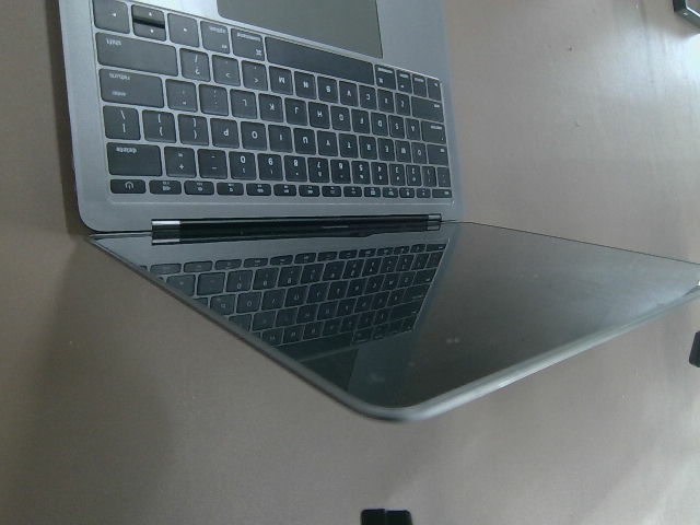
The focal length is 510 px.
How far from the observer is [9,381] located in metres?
0.226

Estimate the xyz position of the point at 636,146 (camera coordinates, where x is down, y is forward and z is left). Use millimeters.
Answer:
(-175, 745, -419)

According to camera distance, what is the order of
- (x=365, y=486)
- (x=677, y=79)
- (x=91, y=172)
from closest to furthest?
1. (x=91, y=172)
2. (x=365, y=486)
3. (x=677, y=79)

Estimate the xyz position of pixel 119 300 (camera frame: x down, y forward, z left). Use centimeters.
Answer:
(1.8, 25.9, 11.8)

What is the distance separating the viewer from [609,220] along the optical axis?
26.14 inches

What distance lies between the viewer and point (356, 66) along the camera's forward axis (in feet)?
1.205

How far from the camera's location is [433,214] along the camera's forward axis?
415 millimetres

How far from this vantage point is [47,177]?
9.51 inches

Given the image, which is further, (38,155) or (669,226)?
(669,226)

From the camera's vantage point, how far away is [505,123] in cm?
51.4

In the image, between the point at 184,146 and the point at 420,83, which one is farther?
the point at 420,83

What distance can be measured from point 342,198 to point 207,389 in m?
0.153

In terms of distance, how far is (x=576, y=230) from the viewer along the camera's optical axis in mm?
601

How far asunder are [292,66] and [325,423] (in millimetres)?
235

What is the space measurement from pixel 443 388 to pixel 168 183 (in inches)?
8.36

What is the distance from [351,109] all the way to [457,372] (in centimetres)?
27.9

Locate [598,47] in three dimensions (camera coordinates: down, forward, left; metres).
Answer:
(-0.294, 0.684, -0.335)

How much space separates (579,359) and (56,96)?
559 mm

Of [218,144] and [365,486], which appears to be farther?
[365,486]

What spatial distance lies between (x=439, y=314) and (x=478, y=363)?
40mm

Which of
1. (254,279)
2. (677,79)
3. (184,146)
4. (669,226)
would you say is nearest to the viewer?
(254,279)

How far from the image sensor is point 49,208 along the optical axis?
0.791 ft

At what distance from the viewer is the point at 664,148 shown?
828 millimetres
